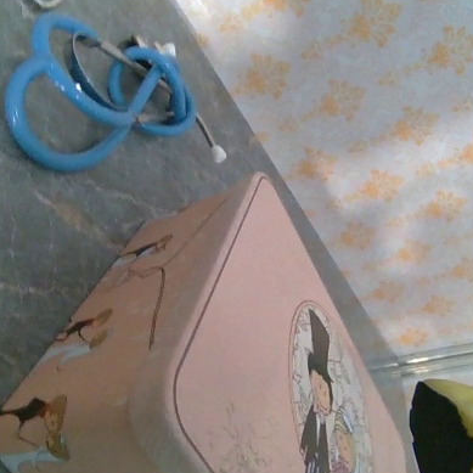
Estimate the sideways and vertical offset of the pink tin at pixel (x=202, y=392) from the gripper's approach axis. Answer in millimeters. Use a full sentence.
The sideways and vertical offset from the gripper's axis to the pink tin at pixel (x=202, y=392) is 1 mm left and 43 mm down.
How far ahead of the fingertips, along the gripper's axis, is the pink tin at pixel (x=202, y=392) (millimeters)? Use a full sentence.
Moving straight along its axis, the tool tip reaches the level of the pink tin after 47 mm.
